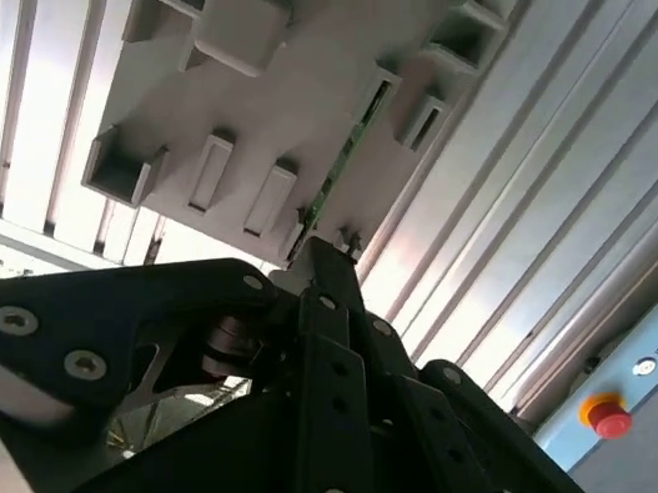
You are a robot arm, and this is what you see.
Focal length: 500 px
How wide is the red round button, for grasping purposes, in centimeters? -> 3.1 centimetres
Where along the depth axis is the red round button, counting from the camera, in centimeters? -> 38.7 centimetres
